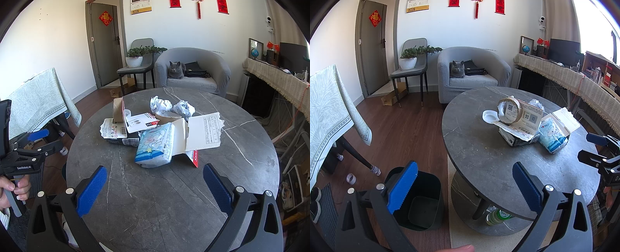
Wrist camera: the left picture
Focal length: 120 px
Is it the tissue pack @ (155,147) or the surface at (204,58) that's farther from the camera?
The surface at (204,58)
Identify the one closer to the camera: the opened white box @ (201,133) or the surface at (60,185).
The opened white box @ (201,133)
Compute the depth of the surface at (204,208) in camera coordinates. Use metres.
Approx. 0.119 m
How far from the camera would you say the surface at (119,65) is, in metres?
Approx. 2.504 m
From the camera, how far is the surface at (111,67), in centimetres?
Approx. 230.8 cm
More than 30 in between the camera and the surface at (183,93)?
No
